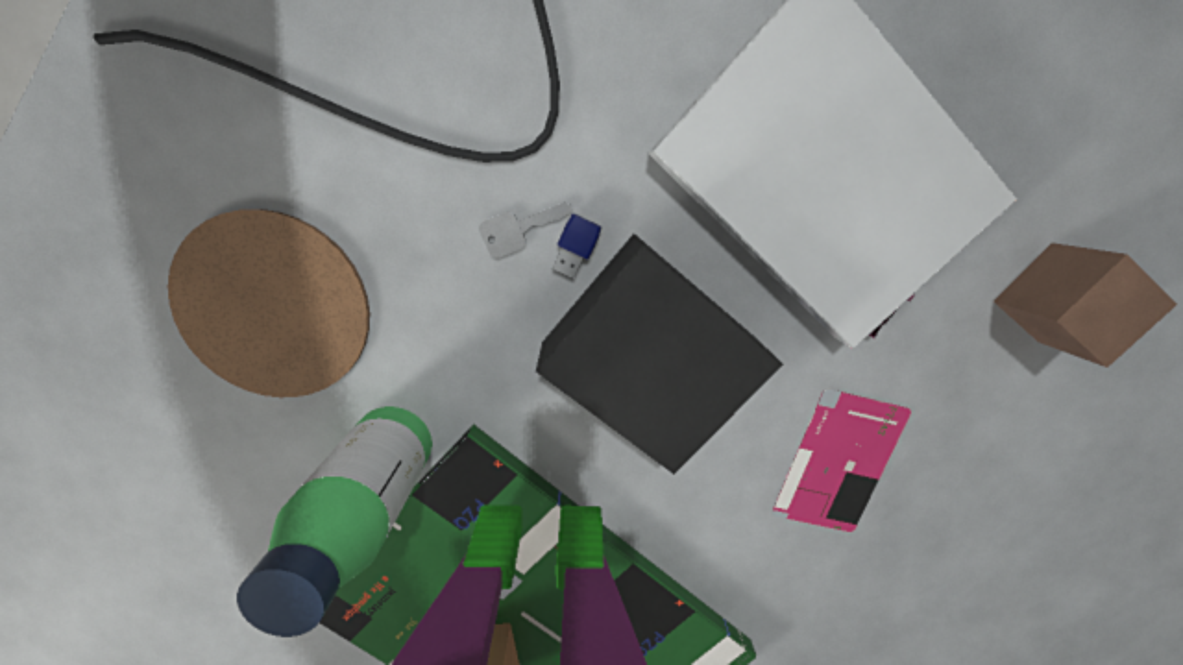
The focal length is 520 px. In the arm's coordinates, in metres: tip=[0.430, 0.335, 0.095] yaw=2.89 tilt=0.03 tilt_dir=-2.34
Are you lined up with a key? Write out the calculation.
Key: at (514, 229)
Going straight down, the gripper lands at: (560, 353)
Gap right in the image ≈ -0.024 m
Gap up in the image ≈ 0.050 m
Image right, in the arm's axes = (cos(yaw), sin(yaw)) = (cos(2.89), sin(2.89)) = (-0.969, 0.249)
Image up, in the arm's axes = (-sin(yaw), cos(yaw)) = (-0.249, -0.969)
Move = gap right × image right + gap up × image up = -0.024 × (-0.969, 0.249) + 0.050 × (-0.249, -0.969) = (0.011, -0.054) m
Goal = tip + move = (0.430, 0.335) + (0.011, -0.054) = (0.441, 0.281) m
Distance to move = √(0.011² + (-0.054)²) = 0.055 m
Lined up (within 0.02 m)? 0.055 ≥ 0.02, so no
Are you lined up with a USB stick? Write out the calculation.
USB stick: at (575, 244)
Going straight down, the gripper lands at: (560, 353)
Gap right in the image ≈ 0.006 m
Gap up in the image ≈ 0.044 m
Image right, in the arm's axes = (cos(yaw), sin(yaw)) = (cos(2.89), sin(2.89)) = (-0.969, 0.249)
Image up, in the arm's axes = (-sin(yaw), cos(yaw)) = (-0.249, -0.969)
Move = gap right × image right + gap up × image up = 0.006 × (-0.969, 0.249) + 0.044 × (-0.249, -0.969) = (-0.017, -0.041) m
Goal = tip + move = (0.430, 0.335) + (-0.017, -0.041) = (0.413, 0.294) m
Distance to move = √((-0.017)² + (-0.041)²) = 0.044 m
Lined up (within 0.02 m)? 0.044 ≥ 0.02, so no
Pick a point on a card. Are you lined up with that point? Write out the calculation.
Card: at (840, 460)
Going straight down, the gripper lands at: (560, 353)
Gap right in the image ≈ 0.162 m
Gap up in the image ≈ -0.080 m
Image right, in the arm's axes = (cos(yaw), sin(yaw)) = (cos(2.89), sin(2.89)) = (-0.969, 0.249)
Image up, in the arm's axes = (-sin(yaw), cos(yaw)) = (-0.249, -0.969)
Move = gap right × image right + gap up × image up = 0.162 × (-0.969, 0.249) + (-0.080) × (-0.249, -0.969) = (-0.137, 0.118) m
Goal = tip + move = (0.430, 0.335) + (-0.137, 0.118) = (0.293, 0.453) m
Distance to move = √((-0.137)² + 0.118²) = 0.181 m
Lined up (within 0.02 m)? 0.181 ≥ 0.02, so no
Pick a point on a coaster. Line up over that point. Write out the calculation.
Coaster: at (268, 303)
Going straight down, the gripper lands at: (560, 353)
Gap right in the image ≈ -0.150 m
Gap up in the image ≈ 0.011 m
Image right, in the arm's axes = (cos(yaw), sin(yaw)) = (cos(2.89), sin(2.89)) = (-0.969, 0.249)
Image up, in the arm's axes = (-sin(yaw), cos(yaw)) = (-0.249, -0.969)
Move = gap right × image right + gap up × image up = -0.150 × (-0.969, 0.249) + 0.011 × (-0.249, -0.969) = (0.143, -0.048) m
Goal = tip + move = (0.430, 0.335) + (0.143, -0.048) = (0.573, 0.287) m
Distance to move = √(0.143² + (-0.048)²) = 0.151 m
Already lined up (within 0.02 m)? 0.151 ≥ 0.02, so no
